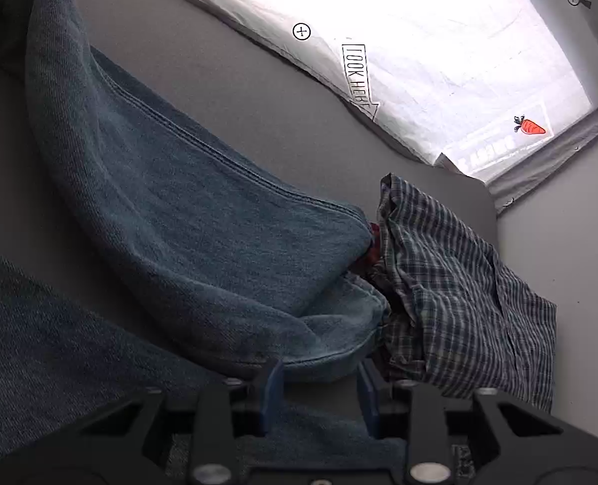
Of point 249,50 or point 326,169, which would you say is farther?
point 249,50

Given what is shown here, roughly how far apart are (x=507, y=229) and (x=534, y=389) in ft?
1.140

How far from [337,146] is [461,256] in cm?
20.5

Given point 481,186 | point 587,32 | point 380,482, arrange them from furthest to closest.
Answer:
point 481,186
point 587,32
point 380,482

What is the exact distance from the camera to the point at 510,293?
1.265ft

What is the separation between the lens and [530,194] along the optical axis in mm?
585

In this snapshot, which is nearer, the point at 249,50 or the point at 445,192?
the point at 249,50

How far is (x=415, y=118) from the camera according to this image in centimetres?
60.8

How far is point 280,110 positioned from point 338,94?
195 mm

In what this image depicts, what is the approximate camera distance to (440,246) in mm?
341

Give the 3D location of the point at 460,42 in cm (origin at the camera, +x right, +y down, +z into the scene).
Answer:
(24.6, -32.2, 48.7)

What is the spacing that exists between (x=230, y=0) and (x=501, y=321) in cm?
55.5

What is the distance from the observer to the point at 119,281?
0.167m

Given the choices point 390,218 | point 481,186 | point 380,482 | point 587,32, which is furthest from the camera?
point 481,186

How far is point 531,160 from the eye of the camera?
59.1 centimetres

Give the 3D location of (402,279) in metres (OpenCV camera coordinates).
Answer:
(0.082, 0.029, 0.286)

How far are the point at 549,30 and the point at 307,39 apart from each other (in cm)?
39.5

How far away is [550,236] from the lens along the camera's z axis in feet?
1.670

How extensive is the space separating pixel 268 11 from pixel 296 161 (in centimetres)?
30.7

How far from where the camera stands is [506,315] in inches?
13.50

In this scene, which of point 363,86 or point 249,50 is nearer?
point 249,50

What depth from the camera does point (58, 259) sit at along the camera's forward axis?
16.0 centimetres

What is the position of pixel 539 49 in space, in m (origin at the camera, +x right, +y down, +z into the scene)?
(0.382, -0.328, 0.455)
